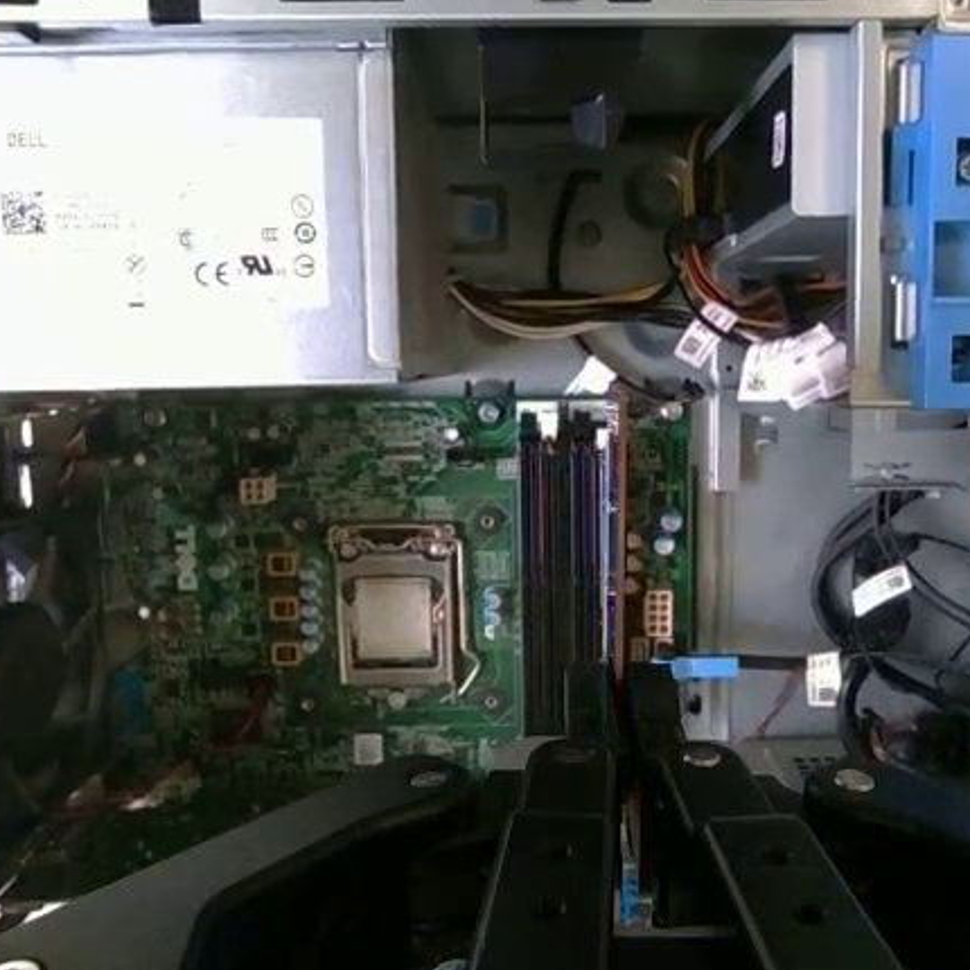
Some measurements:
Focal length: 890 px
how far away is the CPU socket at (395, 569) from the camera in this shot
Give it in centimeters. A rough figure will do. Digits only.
35
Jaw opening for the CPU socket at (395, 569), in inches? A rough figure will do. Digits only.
2
